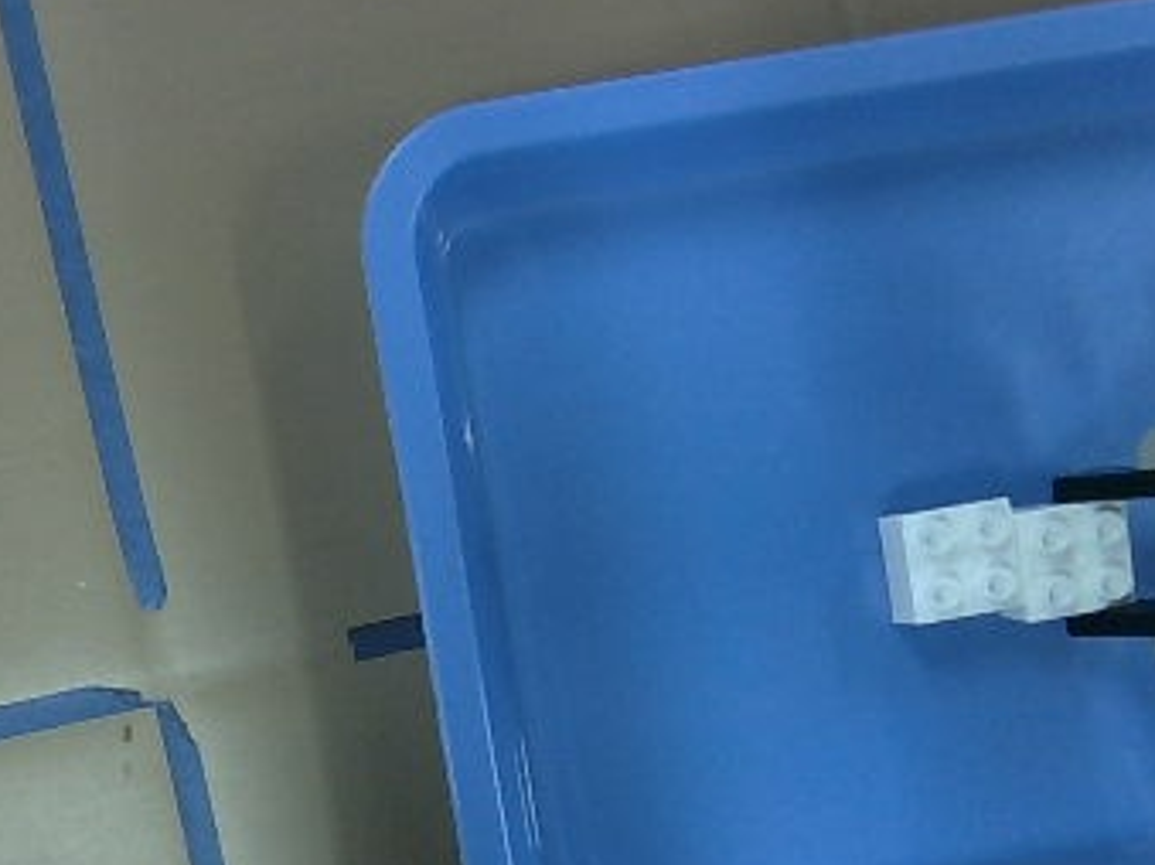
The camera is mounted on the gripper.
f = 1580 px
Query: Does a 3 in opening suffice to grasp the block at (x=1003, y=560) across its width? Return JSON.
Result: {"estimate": true}
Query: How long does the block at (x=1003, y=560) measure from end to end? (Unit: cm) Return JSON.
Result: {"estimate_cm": 6.9}
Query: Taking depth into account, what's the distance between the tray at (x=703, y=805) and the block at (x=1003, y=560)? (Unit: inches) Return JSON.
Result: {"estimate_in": 4.4}
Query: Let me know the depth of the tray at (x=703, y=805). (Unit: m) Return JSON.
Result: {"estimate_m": 0.476}
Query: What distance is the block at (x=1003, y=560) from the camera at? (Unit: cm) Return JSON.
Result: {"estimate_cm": 45.2}
